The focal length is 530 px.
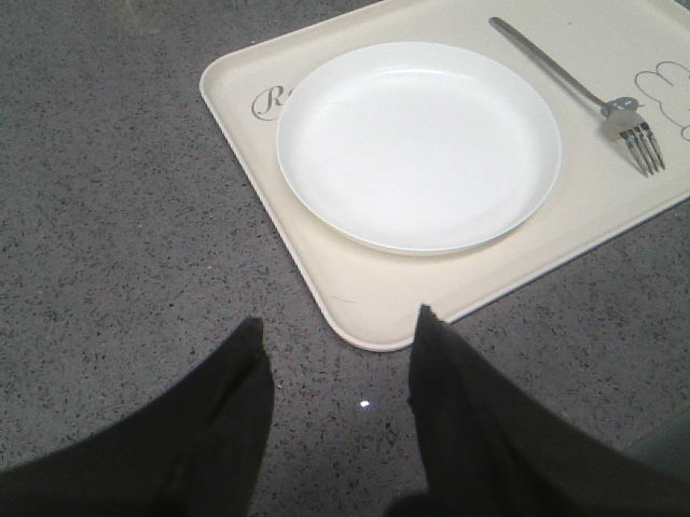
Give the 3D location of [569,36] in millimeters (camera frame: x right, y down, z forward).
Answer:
(177, -157, 422)

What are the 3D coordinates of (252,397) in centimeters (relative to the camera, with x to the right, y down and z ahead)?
(-1.8, 3.2, 10.5)

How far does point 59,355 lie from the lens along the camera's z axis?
0.288 m

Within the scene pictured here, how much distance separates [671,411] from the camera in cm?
26.2

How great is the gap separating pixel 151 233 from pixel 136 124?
100mm

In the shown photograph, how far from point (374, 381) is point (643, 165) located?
0.229 m

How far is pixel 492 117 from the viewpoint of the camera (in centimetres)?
37.3

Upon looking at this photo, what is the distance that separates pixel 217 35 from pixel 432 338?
0.400 m

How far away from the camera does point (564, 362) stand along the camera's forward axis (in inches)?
10.95

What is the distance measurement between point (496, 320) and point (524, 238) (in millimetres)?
59

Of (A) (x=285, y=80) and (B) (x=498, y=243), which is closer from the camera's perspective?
(B) (x=498, y=243)

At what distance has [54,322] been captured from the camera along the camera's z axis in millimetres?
299

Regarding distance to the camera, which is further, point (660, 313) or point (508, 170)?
point (508, 170)

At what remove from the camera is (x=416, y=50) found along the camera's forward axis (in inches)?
15.73

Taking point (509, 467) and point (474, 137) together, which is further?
point (474, 137)

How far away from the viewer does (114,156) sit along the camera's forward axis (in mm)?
368

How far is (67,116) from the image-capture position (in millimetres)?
392
